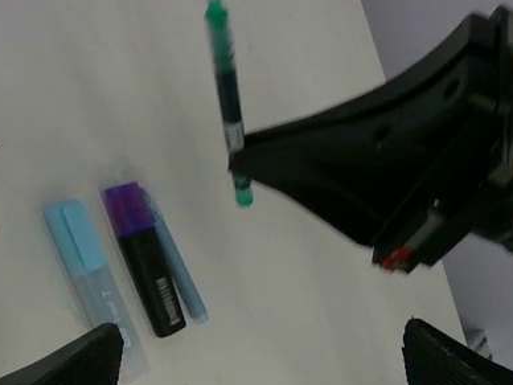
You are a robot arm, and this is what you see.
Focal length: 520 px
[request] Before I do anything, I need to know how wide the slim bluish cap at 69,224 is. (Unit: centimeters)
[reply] About 2.4 cm.
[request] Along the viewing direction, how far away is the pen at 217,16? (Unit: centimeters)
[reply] I'd estimate 19.9 cm.
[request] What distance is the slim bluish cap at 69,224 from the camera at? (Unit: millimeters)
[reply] Its depth is about 305 mm.
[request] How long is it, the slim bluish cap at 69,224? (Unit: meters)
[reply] Somewhere around 0.044 m.
